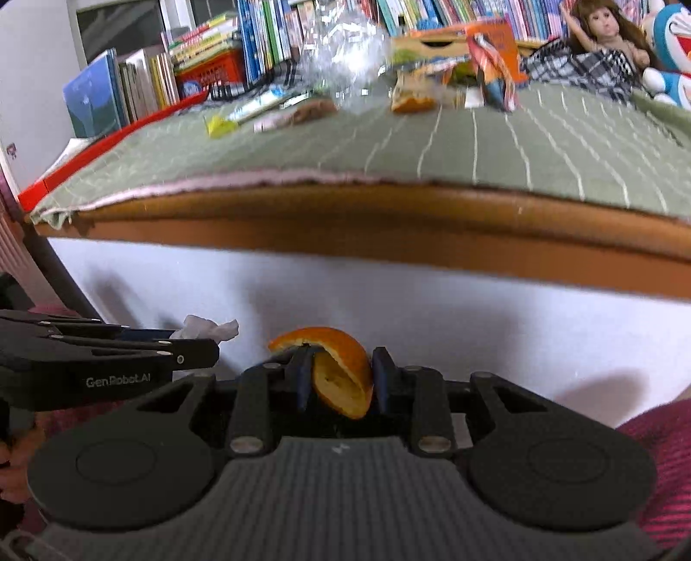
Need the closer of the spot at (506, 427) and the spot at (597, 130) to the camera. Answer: The spot at (506, 427).
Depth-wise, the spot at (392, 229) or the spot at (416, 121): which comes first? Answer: The spot at (392, 229).
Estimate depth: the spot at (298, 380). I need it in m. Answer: About 0.092 metres.
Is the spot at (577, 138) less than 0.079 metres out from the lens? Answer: No.
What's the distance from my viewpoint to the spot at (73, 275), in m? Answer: About 0.646 metres.
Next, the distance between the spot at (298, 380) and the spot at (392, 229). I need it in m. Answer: About 0.136 metres.
